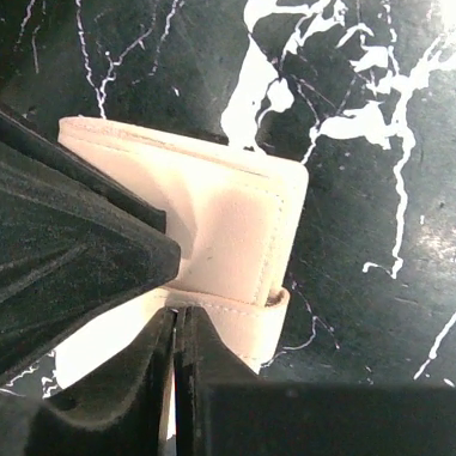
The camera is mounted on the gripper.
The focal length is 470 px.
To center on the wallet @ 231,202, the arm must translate right.
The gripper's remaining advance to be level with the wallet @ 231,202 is 0.014 m.
